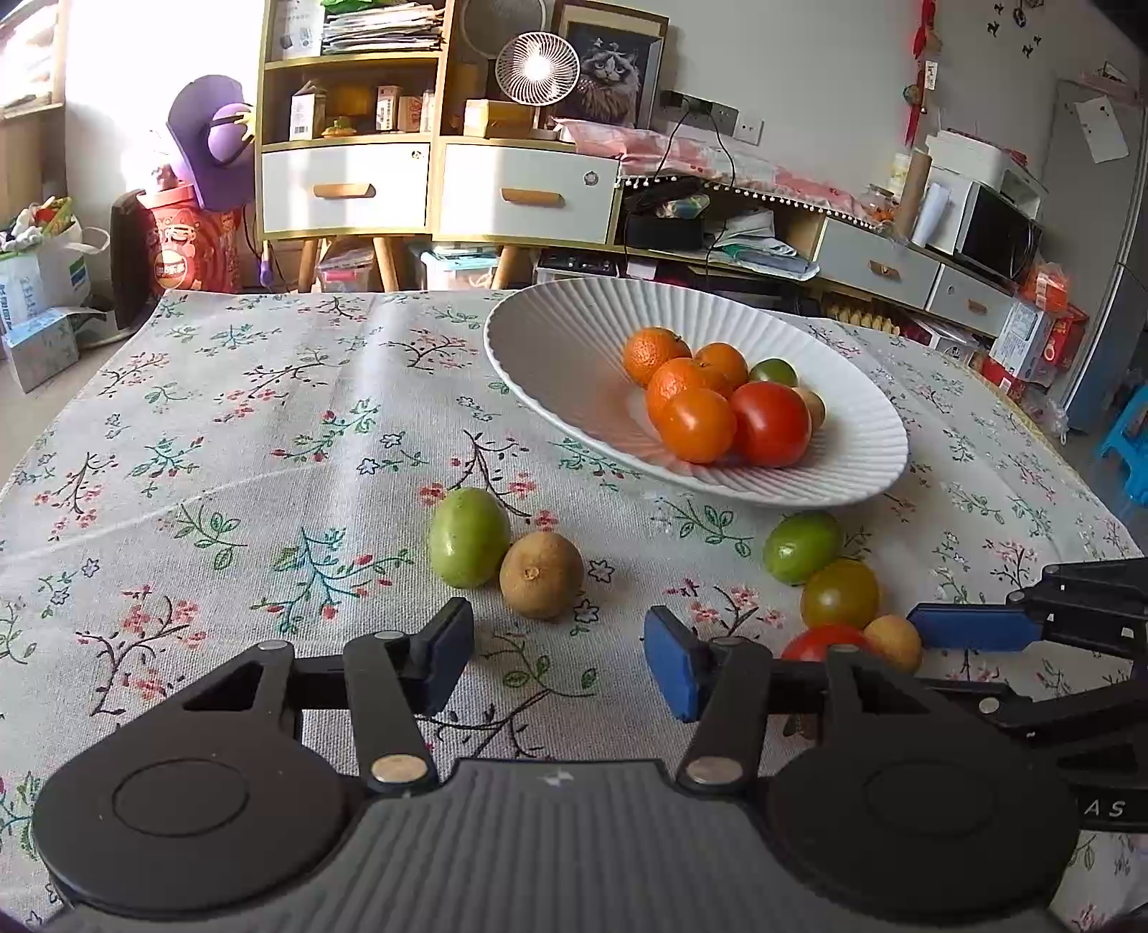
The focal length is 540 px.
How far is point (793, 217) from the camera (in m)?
1.13
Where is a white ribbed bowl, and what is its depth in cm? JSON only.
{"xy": [546, 352], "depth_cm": 24.9}
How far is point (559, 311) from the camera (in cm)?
27.7
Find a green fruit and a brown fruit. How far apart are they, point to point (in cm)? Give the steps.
Green fruit: pixel (468, 537), depth: about 16.5 cm
Brown fruit: pixel (540, 575), depth: about 15.8 cm
Offset across the image: about 2.5 cm
Depth offset = 16.5 - 15.8 = 0.7 cm
Total distance = sqrt(offset across the image^2 + depth offset^2) = sqrt(2.5^2 + 0.7^2) = 2.6 cm
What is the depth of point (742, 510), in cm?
22.0
